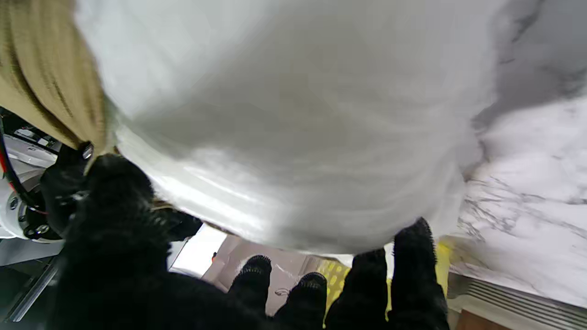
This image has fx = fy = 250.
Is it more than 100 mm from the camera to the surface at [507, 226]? yes
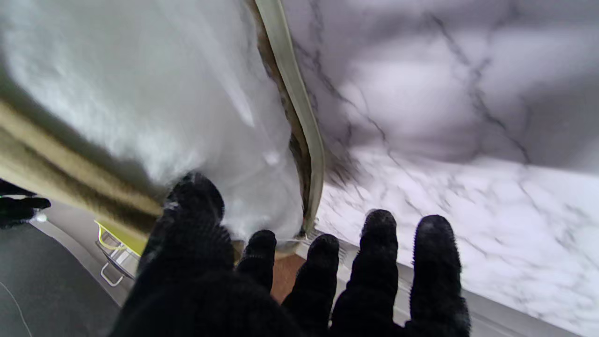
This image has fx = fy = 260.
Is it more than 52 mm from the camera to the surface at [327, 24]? yes
